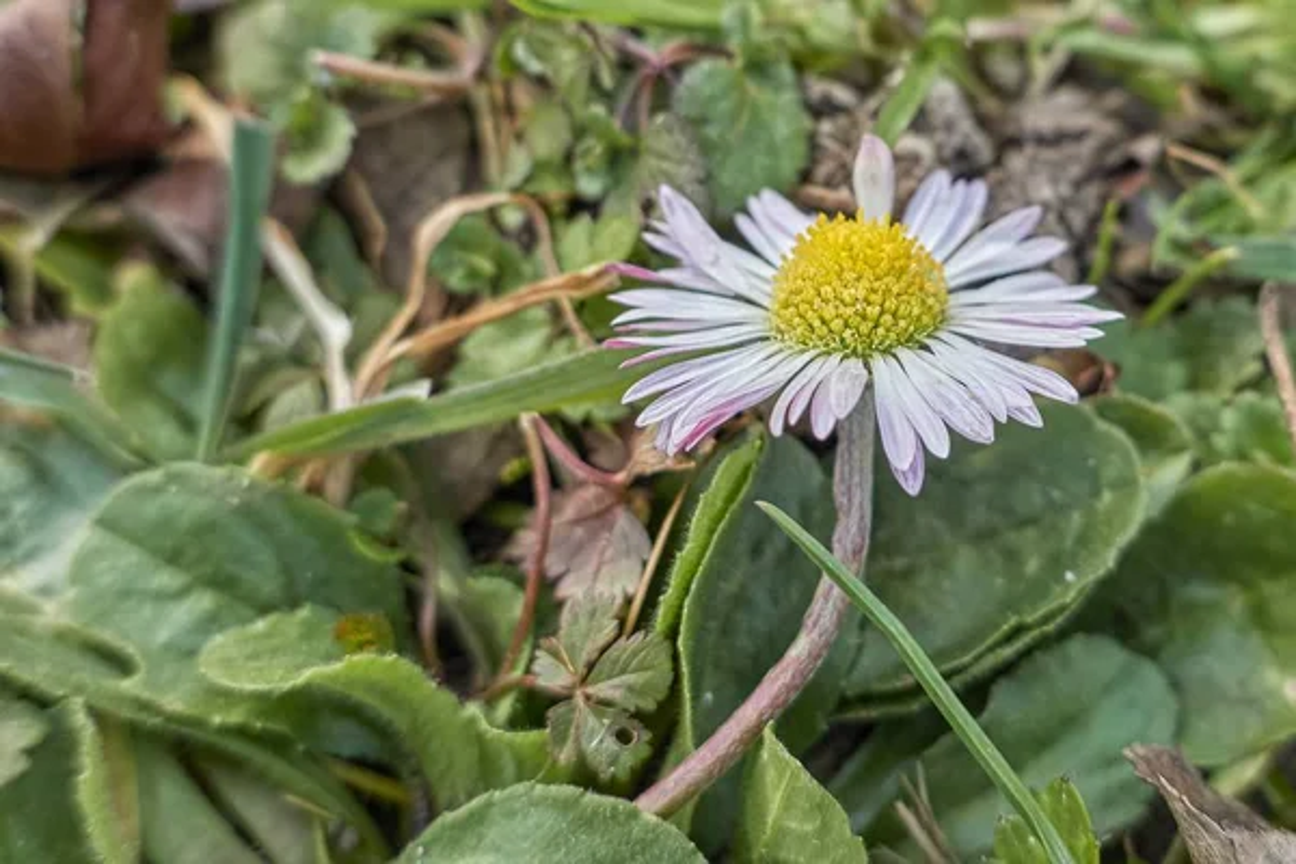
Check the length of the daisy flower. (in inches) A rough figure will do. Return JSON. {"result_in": 1}
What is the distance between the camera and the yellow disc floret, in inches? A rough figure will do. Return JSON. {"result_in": 3}
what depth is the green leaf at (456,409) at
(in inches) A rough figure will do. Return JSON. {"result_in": 4}
